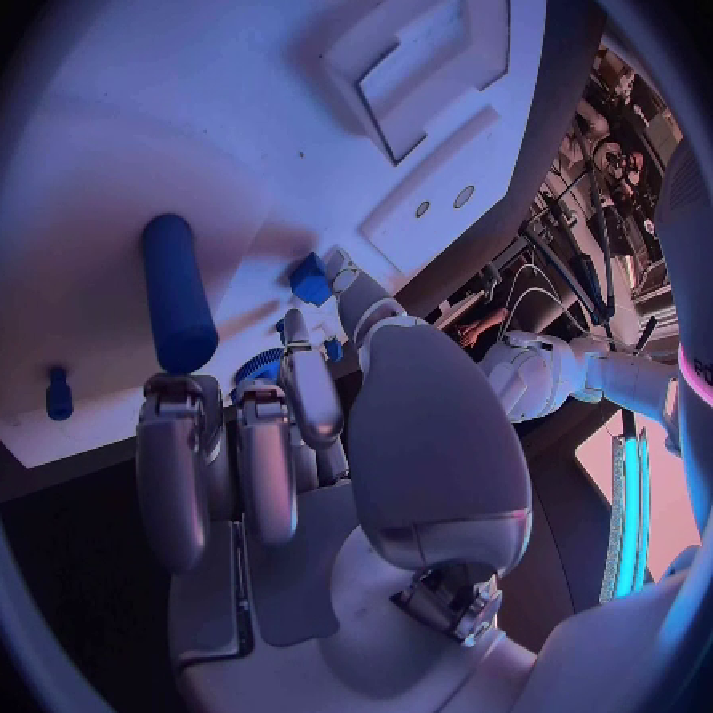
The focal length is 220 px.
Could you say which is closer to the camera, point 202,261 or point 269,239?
point 202,261

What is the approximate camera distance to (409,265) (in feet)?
0.683

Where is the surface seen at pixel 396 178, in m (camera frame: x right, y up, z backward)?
(0.024, 0.085, -0.112)

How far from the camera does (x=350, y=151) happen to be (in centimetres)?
8.2

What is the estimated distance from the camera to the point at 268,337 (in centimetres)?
17.3

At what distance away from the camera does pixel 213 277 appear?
0.261ft

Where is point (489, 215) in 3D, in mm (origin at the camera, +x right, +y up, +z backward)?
(194, 164, -255)

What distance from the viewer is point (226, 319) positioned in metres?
0.120

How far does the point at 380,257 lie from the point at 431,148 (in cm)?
8.5

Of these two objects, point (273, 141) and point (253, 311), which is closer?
point (273, 141)

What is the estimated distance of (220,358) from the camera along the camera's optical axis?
0.147 metres

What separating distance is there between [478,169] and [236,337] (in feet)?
0.690

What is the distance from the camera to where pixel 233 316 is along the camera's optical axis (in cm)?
12.2

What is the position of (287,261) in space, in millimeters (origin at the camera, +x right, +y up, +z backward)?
(-40, 45, -118)

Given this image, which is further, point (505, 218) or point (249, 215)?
point (505, 218)

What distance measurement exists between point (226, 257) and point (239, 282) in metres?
0.030

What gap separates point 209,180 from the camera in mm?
49

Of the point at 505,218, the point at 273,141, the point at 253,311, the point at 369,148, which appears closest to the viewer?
the point at 273,141

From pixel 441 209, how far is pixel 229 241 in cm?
15.4

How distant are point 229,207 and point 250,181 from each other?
1.0cm

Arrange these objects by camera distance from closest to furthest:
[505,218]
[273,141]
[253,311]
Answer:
[273,141] < [253,311] < [505,218]

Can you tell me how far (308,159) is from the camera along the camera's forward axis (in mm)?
75

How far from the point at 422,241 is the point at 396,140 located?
0.409ft
